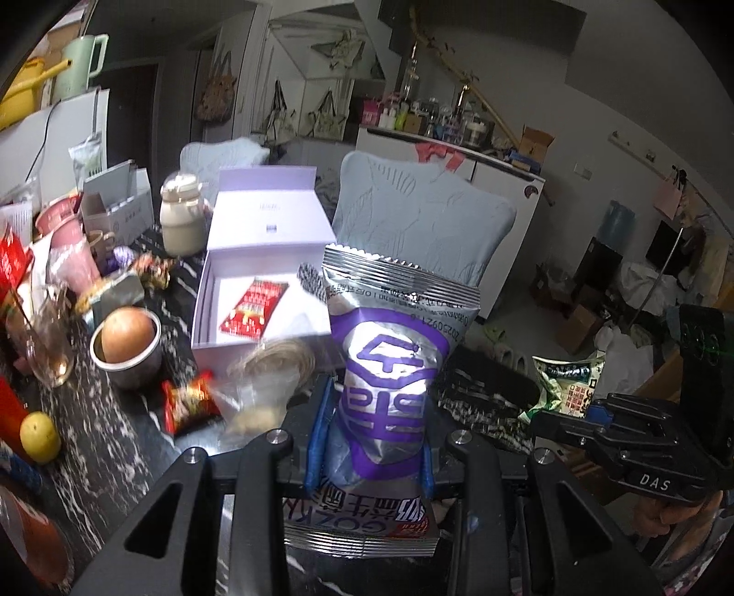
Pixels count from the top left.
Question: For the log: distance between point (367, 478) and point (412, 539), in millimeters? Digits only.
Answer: 39

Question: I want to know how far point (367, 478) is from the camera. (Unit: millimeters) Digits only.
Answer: 75

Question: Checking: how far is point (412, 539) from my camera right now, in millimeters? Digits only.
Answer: 80

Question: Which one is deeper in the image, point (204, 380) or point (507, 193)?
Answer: point (507, 193)

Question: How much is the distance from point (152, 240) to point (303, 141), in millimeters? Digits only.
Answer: 2036

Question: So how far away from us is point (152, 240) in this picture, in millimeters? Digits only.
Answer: 512

